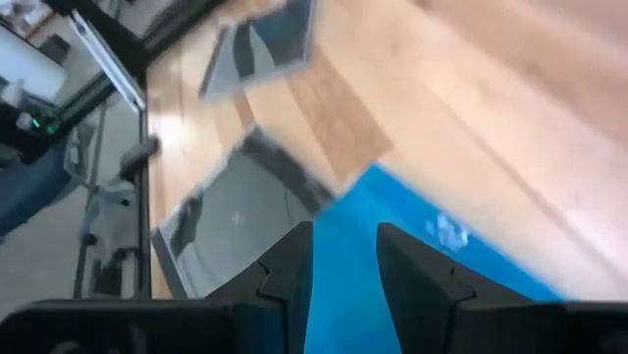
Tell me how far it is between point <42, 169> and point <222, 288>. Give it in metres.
That's roughly 1.752 m.

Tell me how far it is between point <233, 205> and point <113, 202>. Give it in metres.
That's roughly 2.014 m.

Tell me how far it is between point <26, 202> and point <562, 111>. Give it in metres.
That's roughly 1.808 m.

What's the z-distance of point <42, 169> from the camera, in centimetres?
The camera is 137.0 cm from point <42, 169>.

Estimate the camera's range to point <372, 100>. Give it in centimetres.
25.3 cm.

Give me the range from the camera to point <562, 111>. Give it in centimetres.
It's 18.1 cm away.

